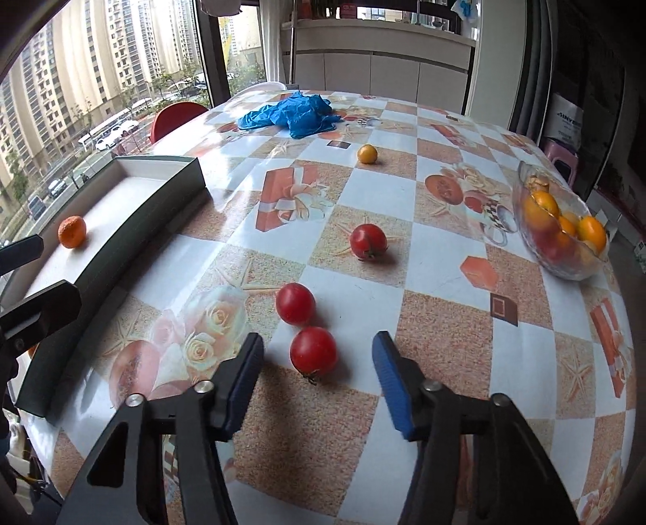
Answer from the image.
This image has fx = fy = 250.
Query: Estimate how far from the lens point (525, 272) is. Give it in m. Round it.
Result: 0.15
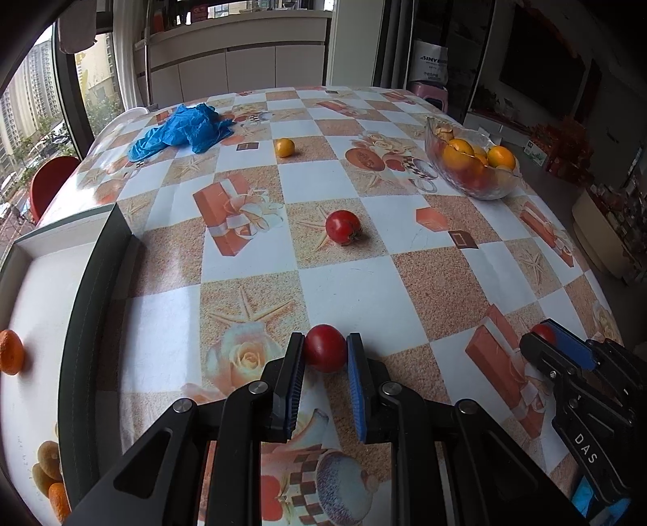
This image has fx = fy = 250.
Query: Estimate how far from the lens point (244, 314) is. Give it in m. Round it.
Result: 0.14
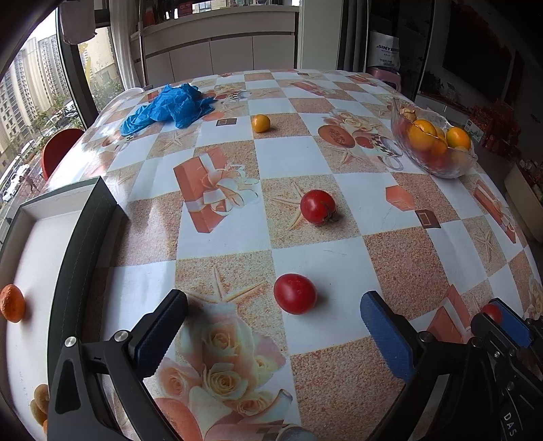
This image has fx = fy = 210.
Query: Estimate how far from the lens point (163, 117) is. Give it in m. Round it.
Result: 0.24
